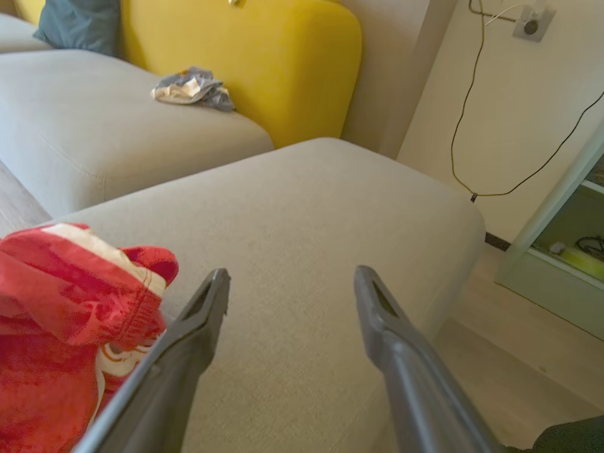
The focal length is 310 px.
| point-to-point distance the crumpled grey cloth @ <194, 89>–the yellow backrest @ <263, 56> | 21 cm |
| the seat @ <295, 208> camera range | 55 cm |
| 3D dist pixel <35, 95> to the seat @ <295, 208> | 80 cm |
